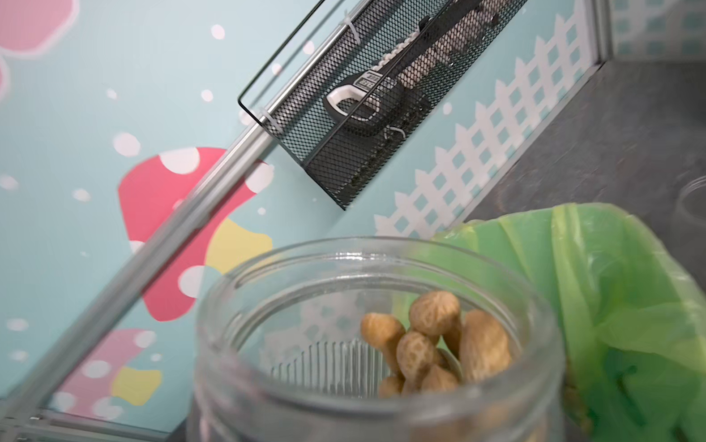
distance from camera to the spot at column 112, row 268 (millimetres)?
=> I'd estimate 448 mm.
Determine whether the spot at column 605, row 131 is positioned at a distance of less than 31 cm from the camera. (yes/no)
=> no
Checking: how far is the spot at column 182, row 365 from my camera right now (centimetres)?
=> 54.0 cm or so.
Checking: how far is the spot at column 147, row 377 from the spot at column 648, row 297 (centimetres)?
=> approx 67.6 cm
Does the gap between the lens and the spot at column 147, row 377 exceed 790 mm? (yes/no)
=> no
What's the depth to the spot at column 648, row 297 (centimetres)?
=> I'd say 21.5 cm.
